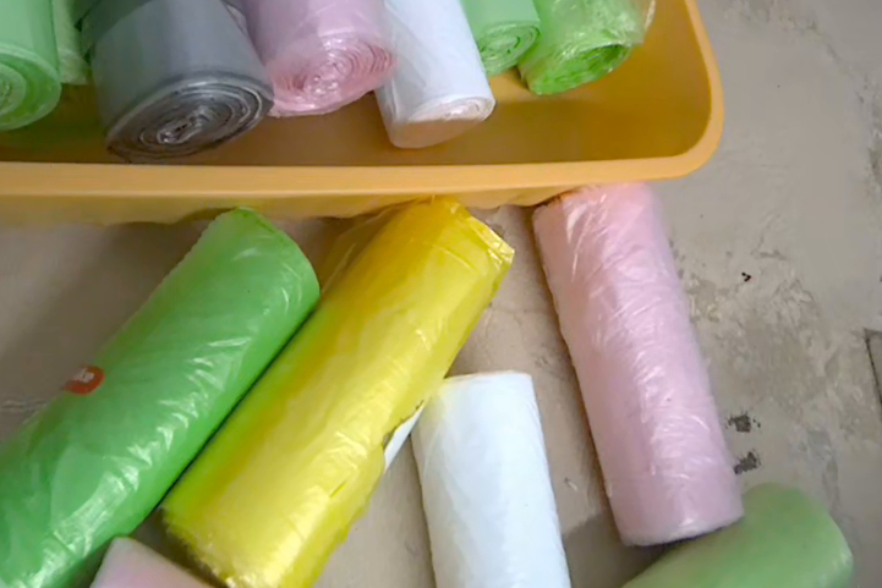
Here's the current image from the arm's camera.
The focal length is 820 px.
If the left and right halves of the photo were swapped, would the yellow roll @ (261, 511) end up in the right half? Yes
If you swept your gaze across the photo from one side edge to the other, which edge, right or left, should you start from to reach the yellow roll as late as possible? Right
